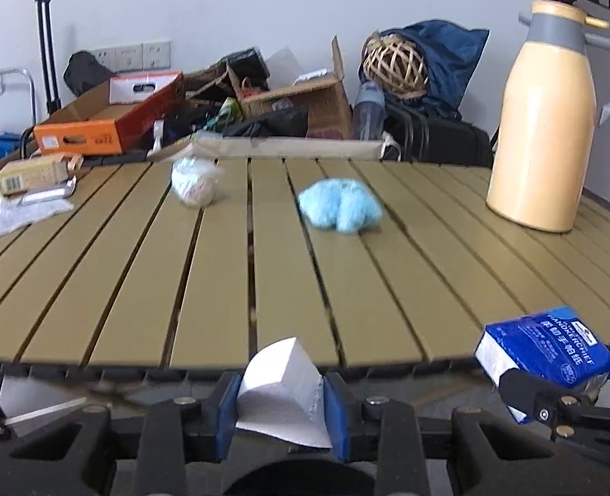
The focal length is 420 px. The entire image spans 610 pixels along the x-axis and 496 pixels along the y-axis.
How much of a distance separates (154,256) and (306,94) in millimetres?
621

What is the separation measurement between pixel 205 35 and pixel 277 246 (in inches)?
39.18

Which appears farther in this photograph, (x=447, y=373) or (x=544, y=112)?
(x=544, y=112)

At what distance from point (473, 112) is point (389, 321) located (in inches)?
48.83

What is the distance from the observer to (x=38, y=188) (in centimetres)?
59.7

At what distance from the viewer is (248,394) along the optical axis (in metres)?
0.12

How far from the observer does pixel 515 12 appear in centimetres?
116.8

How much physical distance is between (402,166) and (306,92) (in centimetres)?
29.9

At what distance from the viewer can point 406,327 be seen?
0.31m

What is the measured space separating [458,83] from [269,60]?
0.54m

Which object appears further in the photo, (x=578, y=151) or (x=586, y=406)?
(x=578, y=151)

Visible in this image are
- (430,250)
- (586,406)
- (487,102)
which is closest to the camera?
(586,406)

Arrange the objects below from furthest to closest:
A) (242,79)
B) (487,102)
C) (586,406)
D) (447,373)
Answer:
(487,102) → (242,79) → (447,373) → (586,406)

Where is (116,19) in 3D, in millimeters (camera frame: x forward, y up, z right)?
(1062, 724, -570)

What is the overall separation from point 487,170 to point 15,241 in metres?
0.82

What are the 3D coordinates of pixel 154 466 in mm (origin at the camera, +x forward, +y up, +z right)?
(65, -40, -27)

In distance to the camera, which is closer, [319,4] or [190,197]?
[190,197]

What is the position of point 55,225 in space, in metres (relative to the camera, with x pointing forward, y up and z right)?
(0.472, 0.034, -0.322)

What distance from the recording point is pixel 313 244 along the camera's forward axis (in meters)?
0.44

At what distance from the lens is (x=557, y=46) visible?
16.88 inches

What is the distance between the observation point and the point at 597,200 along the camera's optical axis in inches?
86.82

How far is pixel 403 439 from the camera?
79 mm

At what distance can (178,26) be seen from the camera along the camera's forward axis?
1110 mm
